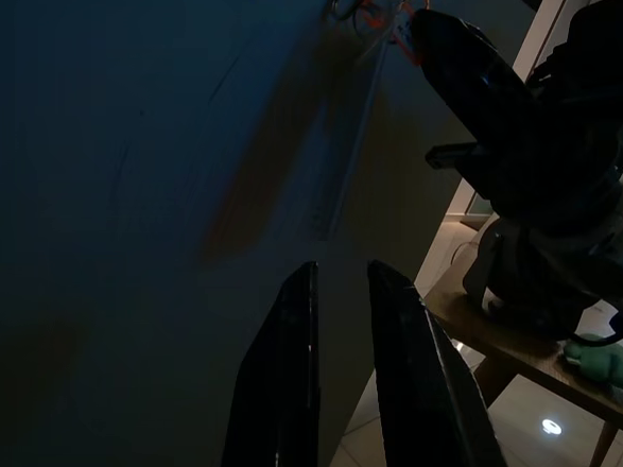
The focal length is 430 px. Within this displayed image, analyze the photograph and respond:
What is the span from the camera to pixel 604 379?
58.1 cm

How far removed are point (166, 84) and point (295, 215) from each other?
0.13 metres

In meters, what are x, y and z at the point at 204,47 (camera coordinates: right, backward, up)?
(-0.052, -0.208, 0.091)

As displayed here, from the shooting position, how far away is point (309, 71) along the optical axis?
0.25 metres

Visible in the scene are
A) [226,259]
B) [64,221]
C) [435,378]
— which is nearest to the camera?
[435,378]

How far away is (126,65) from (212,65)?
0.04 m

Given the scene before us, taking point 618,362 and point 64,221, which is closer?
point 64,221

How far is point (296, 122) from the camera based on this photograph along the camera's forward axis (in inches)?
10.36

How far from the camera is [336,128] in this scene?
0.28 m

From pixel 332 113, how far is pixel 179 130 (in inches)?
4.00

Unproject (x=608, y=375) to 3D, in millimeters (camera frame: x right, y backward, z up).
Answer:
(399, -575, -190)

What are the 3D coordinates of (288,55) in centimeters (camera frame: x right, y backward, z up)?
(-1.3, -23.8, 9.9)

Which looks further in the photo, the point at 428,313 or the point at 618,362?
the point at 618,362

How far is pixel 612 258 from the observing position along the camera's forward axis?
24.4 cm

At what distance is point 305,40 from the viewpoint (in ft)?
0.79

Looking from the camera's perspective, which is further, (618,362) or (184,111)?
(618,362)

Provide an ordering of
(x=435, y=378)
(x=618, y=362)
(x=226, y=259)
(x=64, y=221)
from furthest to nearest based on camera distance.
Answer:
1. (x=618, y=362)
2. (x=226, y=259)
3. (x=64, y=221)
4. (x=435, y=378)

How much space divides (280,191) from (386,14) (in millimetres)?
122

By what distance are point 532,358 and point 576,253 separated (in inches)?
16.53

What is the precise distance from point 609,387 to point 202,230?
61.0cm

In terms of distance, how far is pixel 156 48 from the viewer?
195 millimetres

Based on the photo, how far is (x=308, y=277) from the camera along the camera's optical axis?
9.6cm

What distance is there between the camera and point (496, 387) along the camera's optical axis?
26.81 inches
